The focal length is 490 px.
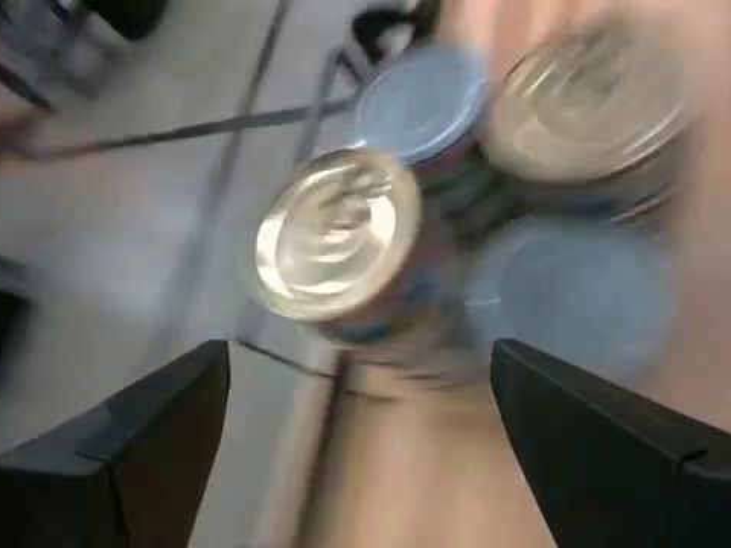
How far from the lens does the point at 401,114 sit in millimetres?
276

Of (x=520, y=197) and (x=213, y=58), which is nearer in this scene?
(x=520, y=197)

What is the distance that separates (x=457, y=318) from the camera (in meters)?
0.26

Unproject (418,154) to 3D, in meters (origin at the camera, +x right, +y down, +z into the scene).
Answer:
(0.027, -0.062, 0.261)

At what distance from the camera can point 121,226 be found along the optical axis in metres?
2.26

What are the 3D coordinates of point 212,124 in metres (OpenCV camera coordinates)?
(-0.710, -0.694, 2.228)

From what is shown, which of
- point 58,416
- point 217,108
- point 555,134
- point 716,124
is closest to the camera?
point 555,134

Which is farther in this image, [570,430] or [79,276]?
[79,276]

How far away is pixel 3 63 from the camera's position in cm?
287.7

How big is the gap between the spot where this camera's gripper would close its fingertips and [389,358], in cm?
14.4

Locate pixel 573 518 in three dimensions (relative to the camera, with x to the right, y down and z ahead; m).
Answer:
(0.033, 0.039, 0.082)

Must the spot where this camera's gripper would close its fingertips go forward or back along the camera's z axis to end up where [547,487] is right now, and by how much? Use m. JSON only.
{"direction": "back", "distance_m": 0.021}

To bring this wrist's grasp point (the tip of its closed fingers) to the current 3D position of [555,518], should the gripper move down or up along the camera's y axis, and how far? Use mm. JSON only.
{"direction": "down", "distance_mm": 22}

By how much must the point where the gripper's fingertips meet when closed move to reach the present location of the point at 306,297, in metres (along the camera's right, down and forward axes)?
(-0.026, -0.010, 0.100)

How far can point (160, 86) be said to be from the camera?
2603 millimetres

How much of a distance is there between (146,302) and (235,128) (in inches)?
32.99

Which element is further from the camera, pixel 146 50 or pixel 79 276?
pixel 146 50

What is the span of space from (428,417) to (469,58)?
9.91 inches

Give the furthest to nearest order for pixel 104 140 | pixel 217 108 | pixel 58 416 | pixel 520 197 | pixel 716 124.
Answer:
1. pixel 104 140
2. pixel 217 108
3. pixel 58 416
4. pixel 716 124
5. pixel 520 197

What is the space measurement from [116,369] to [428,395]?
6.070ft

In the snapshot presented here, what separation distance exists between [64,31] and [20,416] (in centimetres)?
237.8

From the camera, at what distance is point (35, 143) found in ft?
10.19

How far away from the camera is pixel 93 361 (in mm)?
1967

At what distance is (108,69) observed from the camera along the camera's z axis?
2982mm

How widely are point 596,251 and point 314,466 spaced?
27.9cm

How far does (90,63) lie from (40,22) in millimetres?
486

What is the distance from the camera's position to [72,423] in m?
0.06
